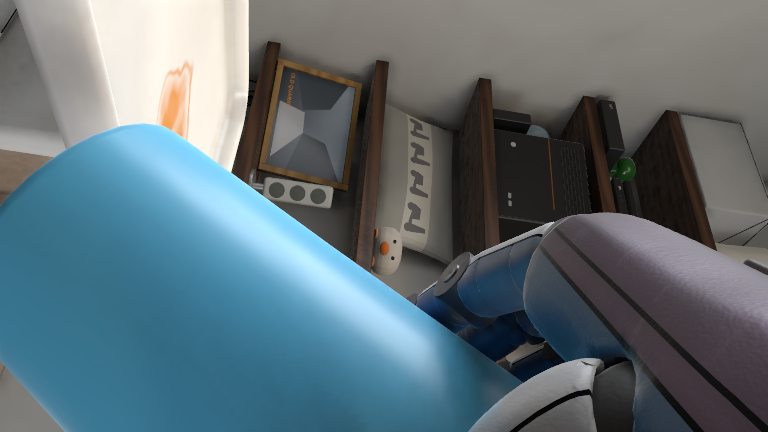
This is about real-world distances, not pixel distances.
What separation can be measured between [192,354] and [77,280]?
2.6 cm

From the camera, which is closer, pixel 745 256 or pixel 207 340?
pixel 207 340

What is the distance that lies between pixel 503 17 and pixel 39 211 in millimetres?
1770

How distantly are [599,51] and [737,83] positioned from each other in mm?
437

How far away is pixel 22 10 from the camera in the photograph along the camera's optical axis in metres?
0.185

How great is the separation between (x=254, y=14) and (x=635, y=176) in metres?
1.304

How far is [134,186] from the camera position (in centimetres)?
12.7

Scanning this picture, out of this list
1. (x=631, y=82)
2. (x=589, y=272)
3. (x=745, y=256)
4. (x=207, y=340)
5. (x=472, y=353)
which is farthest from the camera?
(x=631, y=82)

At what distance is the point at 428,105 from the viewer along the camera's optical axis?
2043 millimetres

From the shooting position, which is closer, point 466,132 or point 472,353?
point 472,353

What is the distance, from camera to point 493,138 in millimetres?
1797

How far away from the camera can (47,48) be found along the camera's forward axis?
0.195 meters

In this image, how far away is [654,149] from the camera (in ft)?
6.648

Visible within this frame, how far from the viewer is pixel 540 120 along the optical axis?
6.777 ft

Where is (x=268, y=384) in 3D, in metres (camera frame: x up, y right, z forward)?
(-0.029, -0.020, 0.112)

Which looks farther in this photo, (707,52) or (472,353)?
(707,52)

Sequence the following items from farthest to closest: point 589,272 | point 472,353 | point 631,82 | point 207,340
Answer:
point 631,82
point 472,353
point 207,340
point 589,272

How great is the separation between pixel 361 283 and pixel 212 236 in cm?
3.2

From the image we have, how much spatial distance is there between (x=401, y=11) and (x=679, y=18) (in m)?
0.744

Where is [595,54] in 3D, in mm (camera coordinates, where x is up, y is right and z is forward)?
(460, 603, 1843)

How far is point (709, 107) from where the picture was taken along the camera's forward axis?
1.977 m

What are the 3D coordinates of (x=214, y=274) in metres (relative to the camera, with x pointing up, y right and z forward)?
(-0.011, -0.032, 0.120)

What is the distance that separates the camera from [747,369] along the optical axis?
6.0 cm
